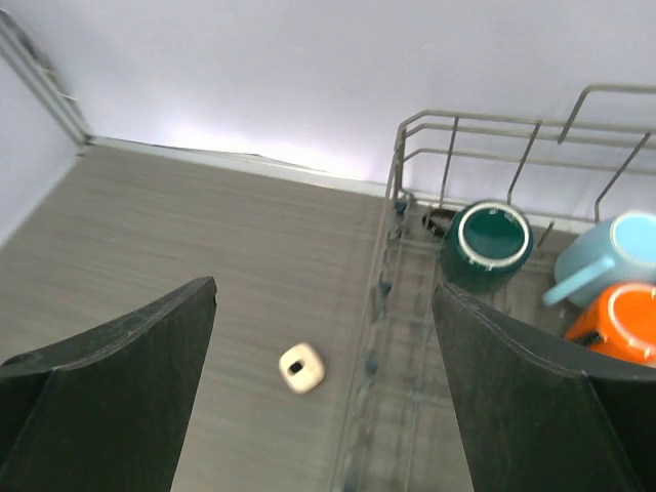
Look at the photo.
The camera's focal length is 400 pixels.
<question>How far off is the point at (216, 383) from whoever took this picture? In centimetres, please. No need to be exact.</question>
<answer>49 centimeters</answer>
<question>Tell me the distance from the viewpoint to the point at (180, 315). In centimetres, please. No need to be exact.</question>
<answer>12 centimeters</answer>
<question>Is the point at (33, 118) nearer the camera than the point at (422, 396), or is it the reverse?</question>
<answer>the point at (422, 396)</answer>
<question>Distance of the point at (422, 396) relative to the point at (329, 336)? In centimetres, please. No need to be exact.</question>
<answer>13 centimeters</answer>
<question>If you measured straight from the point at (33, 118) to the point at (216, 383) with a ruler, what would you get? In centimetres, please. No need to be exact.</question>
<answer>61 centimeters</answer>
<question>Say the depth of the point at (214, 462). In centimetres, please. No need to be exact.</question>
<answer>44 centimeters</answer>
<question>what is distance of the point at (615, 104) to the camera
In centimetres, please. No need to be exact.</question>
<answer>41 centimeters</answer>
